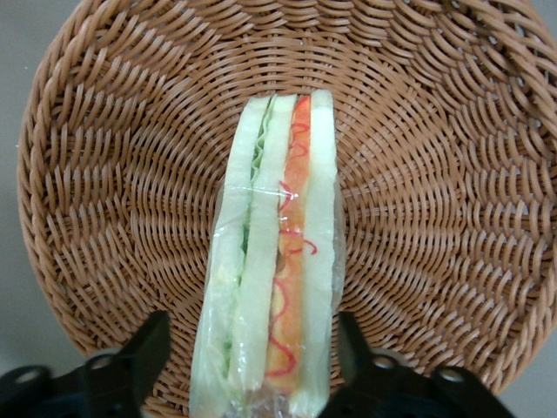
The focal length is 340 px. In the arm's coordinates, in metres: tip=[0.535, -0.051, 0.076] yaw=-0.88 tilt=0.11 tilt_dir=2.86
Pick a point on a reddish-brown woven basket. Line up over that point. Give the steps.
Reddish-brown woven basket: at (113, 174)
Spot straight below the gripper: (255, 321)
Offset right in the picture ~ -0.101 m
Offset up in the picture ~ 0.064 m
Picture right, in the arm's axes = (cos(yaw), sin(yaw)) = (cos(-0.88), sin(-0.88)) = (0.637, -0.771)
Picture up, in the arm's axes = (-sin(yaw), cos(yaw)) = (0.771, 0.637)
Move = offset right * picture right + offset up * picture up = -0.101 * (0.637, -0.771) + 0.064 * (0.771, 0.637) = (-0.015, 0.119) m
New position = tip + move = (0.535, -0.051) + (-0.015, 0.119) = (0.520, 0.068) m
Length of the move = sqrt((-0.015)**2 + 0.119**2) = 0.120 m
Lined up already (within 0.02 m)? 0.120 >= 0.02, so no
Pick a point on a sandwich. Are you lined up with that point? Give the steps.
Sandwich: at (277, 261)
Spot straight below the gripper: (255, 321)
Offset right in the picture ~ 0.013 m
Offset up in the picture ~ 0.040 m
Picture right, in the arm's axes = (cos(yaw), sin(yaw)) = (cos(-0.88), sin(-0.88)) = (0.637, -0.771)
Picture up, in the arm's axes = (-sin(yaw), cos(yaw)) = (0.771, 0.637)
Move = offset right * picture right + offset up * picture up = 0.013 * (0.637, -0.771) + 0.040 * (0.771, 0.637) = (0.039, 0.015) m
New position = tip + move = (0.535, -0.051) + (0.039, 0.015) = (0.574, -0.036) m
Length of the move = sqrt(0.039**2 + 0.015**2) = 0.042 m
Lined up (within 0.02 m)? 0.042 >= 0.02, so no
